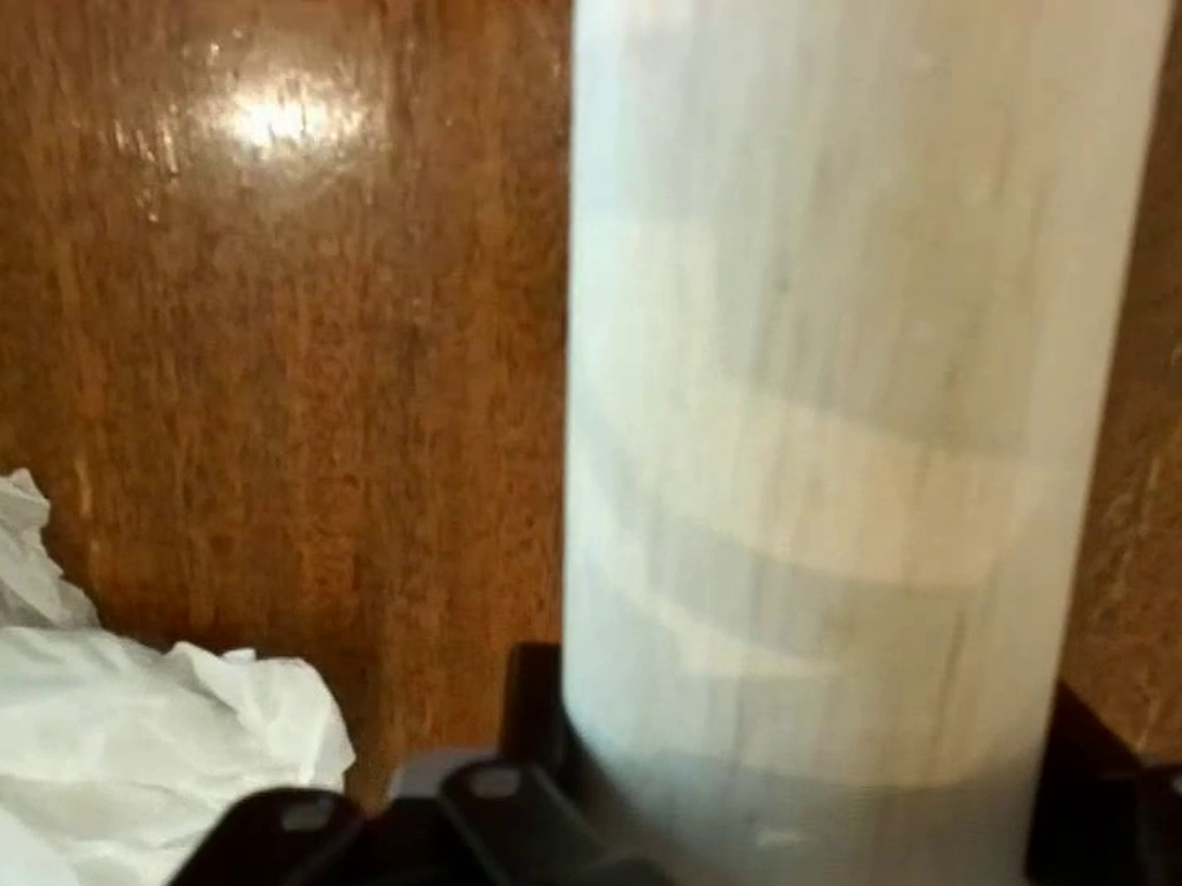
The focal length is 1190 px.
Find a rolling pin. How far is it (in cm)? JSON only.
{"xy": [857, 160], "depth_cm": 10.3}
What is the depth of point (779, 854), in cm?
13.1
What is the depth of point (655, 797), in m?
0.133
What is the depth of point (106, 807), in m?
0.238
